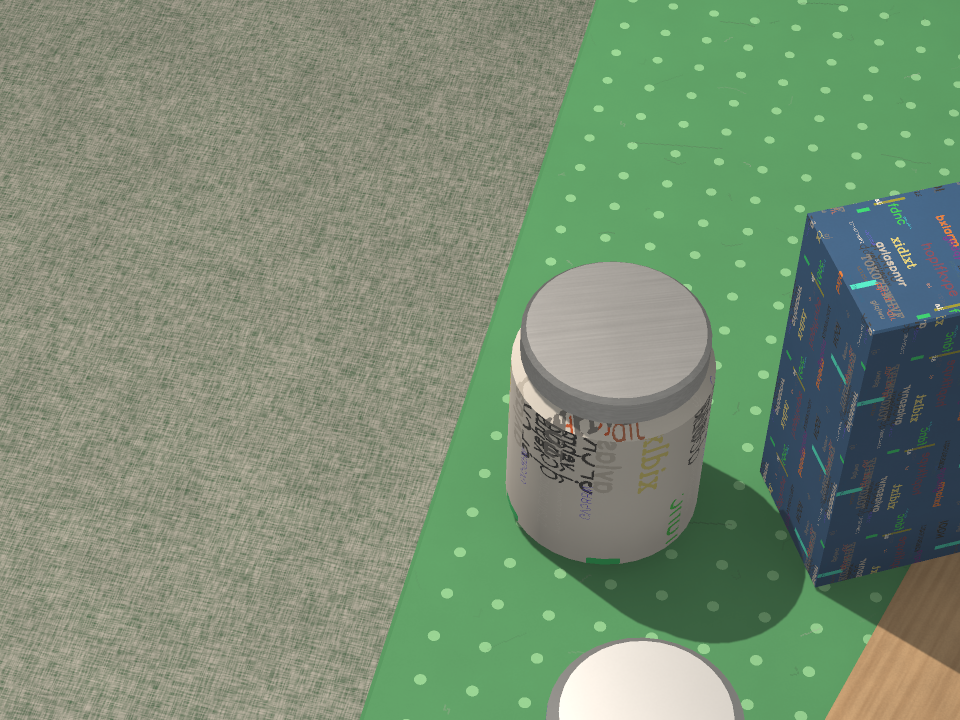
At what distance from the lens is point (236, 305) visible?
2181mm

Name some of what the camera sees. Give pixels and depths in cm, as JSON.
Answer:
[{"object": "jar", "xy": [609, 412], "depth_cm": 85.0}]

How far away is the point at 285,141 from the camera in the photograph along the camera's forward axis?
7.648ft

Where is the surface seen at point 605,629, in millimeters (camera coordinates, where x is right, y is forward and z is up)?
(51, 906, -109)

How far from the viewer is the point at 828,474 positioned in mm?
876

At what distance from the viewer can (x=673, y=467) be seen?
0.883 meters

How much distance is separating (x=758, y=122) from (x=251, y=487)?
40.35 inches

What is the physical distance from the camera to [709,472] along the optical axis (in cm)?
95.9

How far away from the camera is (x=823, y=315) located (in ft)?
2.770

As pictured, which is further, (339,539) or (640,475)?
(339,539)

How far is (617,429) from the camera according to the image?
0.858 metres

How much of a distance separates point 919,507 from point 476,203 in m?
1.409

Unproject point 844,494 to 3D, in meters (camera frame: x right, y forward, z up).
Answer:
(0.142, 0.873, -0.052)

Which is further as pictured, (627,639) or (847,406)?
(847,406)

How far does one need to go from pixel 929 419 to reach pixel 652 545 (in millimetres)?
132

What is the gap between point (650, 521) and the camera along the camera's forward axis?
904 mm

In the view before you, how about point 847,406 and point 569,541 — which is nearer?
point 847,406

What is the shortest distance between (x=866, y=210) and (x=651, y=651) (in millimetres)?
196
